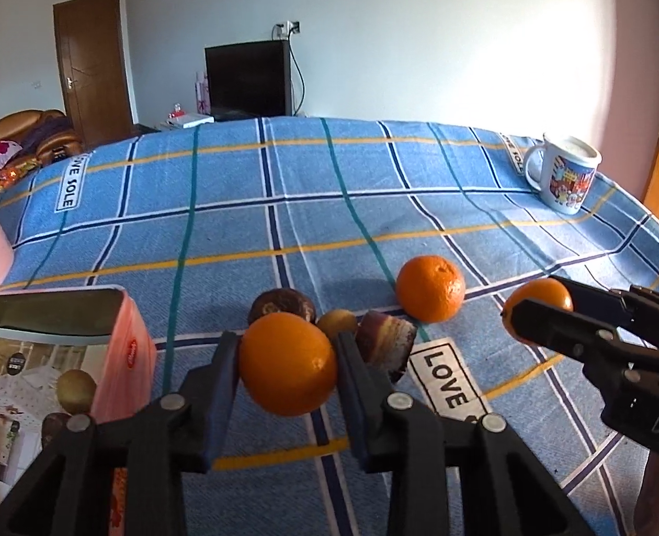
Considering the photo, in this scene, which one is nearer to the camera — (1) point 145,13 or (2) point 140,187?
(2) point 140,187

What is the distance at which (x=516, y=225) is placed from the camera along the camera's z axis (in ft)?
1.022

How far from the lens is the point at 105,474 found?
52mm

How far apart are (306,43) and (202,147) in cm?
144.1

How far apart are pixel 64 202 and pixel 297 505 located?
0.368 m

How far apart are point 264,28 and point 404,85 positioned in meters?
0.949

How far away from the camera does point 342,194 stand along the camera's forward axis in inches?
12.87

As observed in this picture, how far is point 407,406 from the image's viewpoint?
7.8 cm

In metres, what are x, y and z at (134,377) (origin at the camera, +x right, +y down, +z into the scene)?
(-0.093, 0.055, 0.128)

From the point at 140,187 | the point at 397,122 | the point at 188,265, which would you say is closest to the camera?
the point at 188,265

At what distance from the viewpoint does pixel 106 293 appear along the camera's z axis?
13.9 cm

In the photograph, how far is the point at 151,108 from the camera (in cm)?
292.1

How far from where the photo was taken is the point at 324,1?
44.83 inches

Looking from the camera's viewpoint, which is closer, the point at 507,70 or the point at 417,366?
the point at 417,366

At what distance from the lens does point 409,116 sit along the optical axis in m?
1.237

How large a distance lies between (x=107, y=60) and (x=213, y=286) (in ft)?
14.463

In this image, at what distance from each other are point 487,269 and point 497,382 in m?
0.113

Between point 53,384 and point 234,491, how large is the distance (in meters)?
0.128

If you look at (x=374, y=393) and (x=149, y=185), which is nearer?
(x=374, y=393)

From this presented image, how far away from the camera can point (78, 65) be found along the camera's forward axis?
235.8 centimetres

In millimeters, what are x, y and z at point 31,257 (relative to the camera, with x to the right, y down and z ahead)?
(-300, -9, 219)

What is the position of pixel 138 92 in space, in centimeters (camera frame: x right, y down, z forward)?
(-230.6, -220.5, 302.4)

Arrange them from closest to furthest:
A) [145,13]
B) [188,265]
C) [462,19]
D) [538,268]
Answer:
[188,265], [538,268], [462,19], [145,13]
